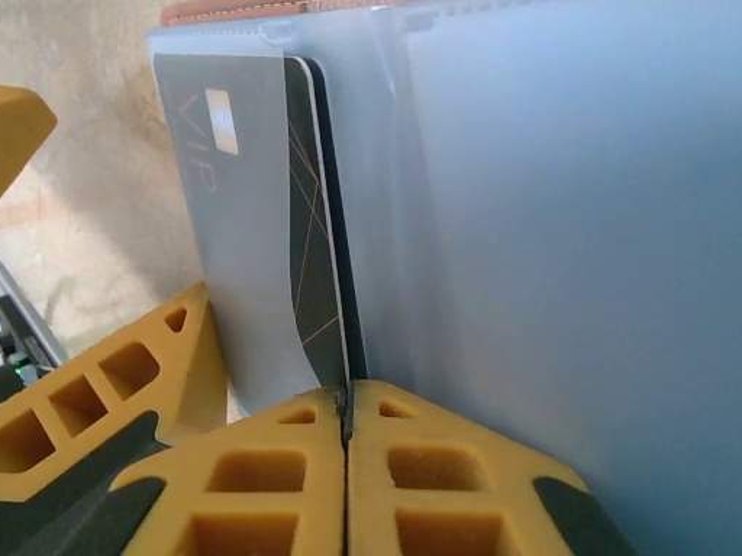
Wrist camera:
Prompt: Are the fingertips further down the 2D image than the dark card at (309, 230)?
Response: Yes.

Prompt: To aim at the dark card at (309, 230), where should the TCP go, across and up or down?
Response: 0.006 m left, then 0.029 m up.

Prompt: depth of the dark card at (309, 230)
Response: 0.088 m.

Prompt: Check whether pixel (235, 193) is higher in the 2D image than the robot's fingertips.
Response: Yes.

